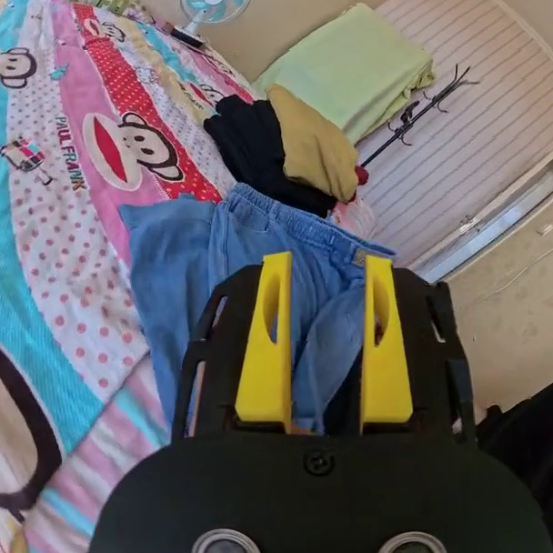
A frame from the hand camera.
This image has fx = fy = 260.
Tell me the distance between the camera and the surface at (381, 125). Measure in meters.
1.85 m
farther from camera: the surface at (383, 416) or the surface at (330, 67)?
The surface at (330, 67)
Can you estimate how far the surface at (383, 416) is from the surface at (325, 39) (meters)?
2.39 m
Has the surface at (363, 103) got more than 0.9 m of space between it and the camera?
Yes
